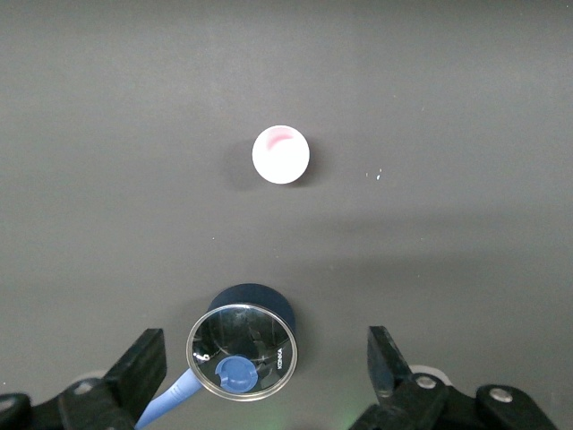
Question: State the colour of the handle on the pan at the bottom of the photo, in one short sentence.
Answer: The pan's handle is light blue.

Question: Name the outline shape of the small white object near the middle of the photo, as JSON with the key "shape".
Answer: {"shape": "circle"}

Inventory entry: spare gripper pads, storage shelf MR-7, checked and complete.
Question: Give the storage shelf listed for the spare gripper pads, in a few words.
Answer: Shelf MR-7

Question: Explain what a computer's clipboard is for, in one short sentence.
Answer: It temporarily holds copied or cut data so it can be pasted elsewhere.

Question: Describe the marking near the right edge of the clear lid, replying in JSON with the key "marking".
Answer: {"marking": "small light-coloured lettering"}

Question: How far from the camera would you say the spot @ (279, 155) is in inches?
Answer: The spot @ (279, 155) appears at a camera distance of 20.2 in.

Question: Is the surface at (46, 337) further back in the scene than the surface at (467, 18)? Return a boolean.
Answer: true

